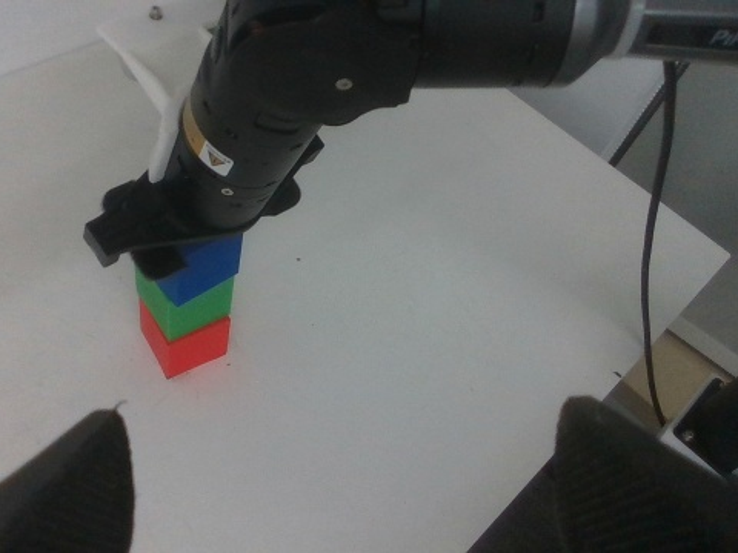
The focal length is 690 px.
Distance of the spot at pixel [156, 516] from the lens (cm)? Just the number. 45.6
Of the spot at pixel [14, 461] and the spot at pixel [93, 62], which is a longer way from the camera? spot at pixel [93, 62]
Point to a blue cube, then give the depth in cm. [205, 266], 42.5 cm
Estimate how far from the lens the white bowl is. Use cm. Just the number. not in view
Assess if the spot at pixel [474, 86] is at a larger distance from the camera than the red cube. nope
